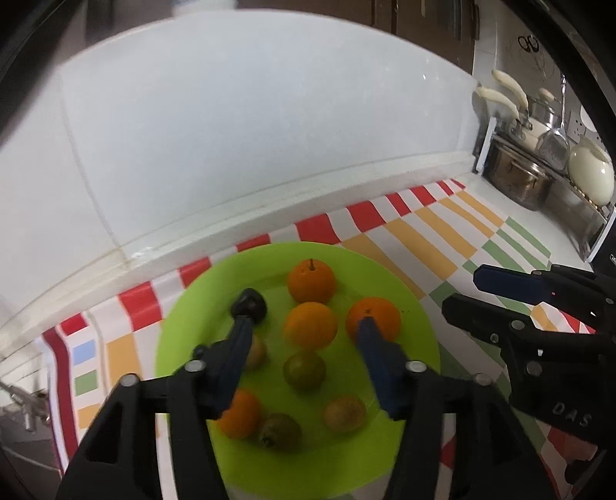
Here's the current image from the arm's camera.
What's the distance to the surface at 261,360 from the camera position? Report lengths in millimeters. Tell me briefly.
The z-distance from the camera to the surface at 261,360 is 158 mm.
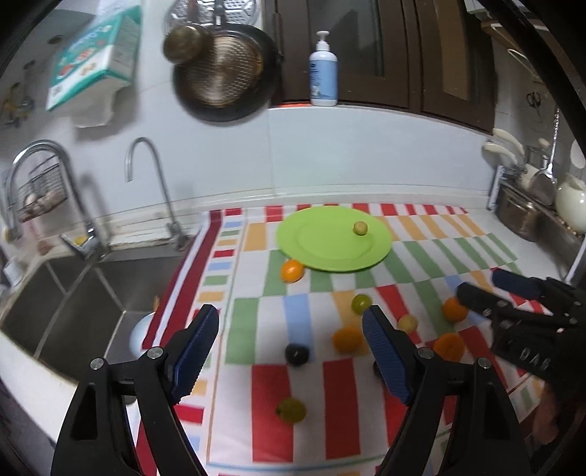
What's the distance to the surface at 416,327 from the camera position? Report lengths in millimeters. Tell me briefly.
The z-distance from the camera to the surface at 416,327 is 241 mm.
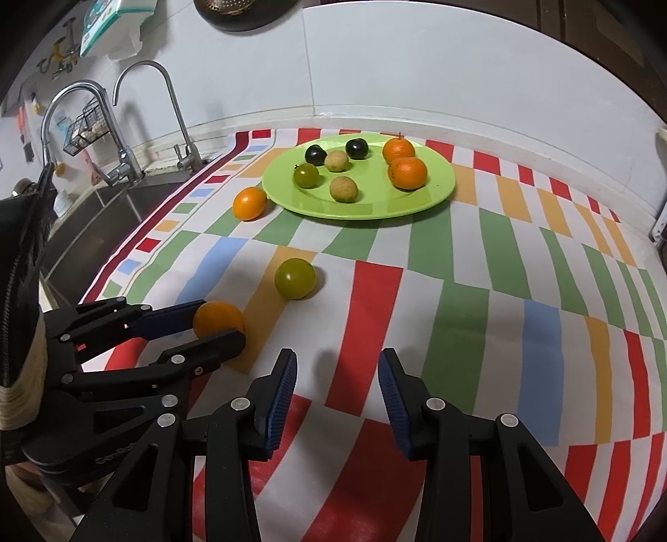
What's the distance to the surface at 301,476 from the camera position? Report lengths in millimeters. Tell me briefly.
The z-distance from the camera to the surface at 301,476 is 107 mm.
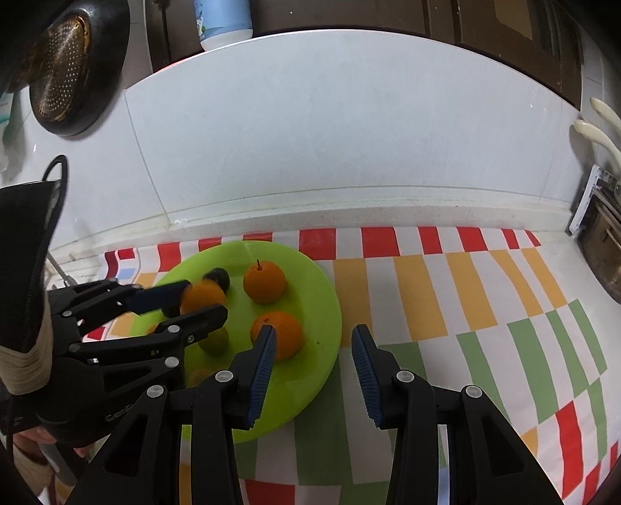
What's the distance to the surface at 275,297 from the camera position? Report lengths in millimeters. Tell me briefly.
The z-distance from the camera to the surface at 275,297 is 218 mm.
